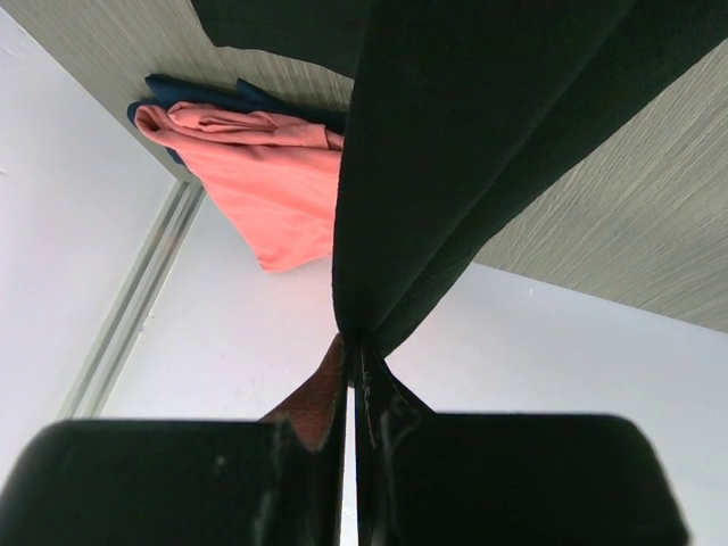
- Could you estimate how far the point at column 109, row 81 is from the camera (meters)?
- about 0.384 meters
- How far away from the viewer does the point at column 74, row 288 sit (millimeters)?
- about 470 millimeters
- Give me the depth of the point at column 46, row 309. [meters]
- about 0.444 meters
